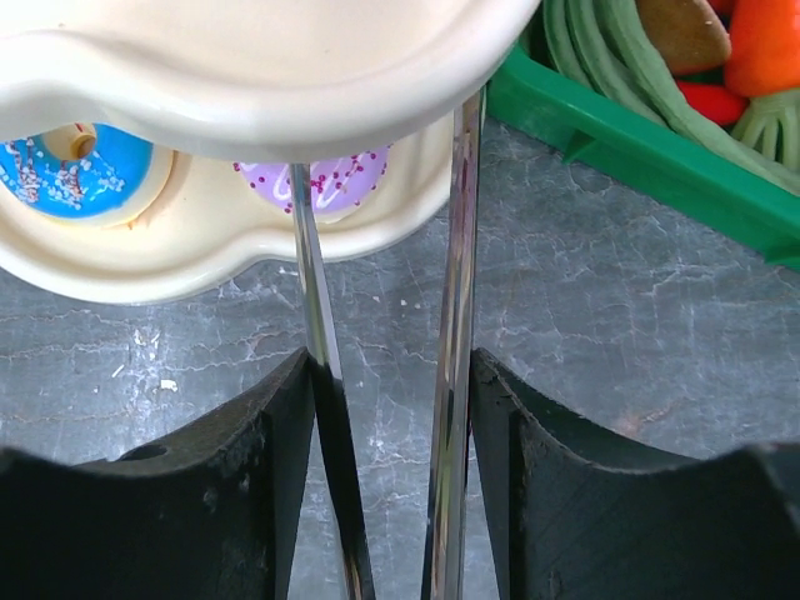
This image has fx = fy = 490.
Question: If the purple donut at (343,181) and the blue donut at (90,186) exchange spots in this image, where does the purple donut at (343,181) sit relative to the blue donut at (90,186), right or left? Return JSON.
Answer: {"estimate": "left"}

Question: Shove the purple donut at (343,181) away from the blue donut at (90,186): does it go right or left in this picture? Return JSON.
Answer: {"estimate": "right"}

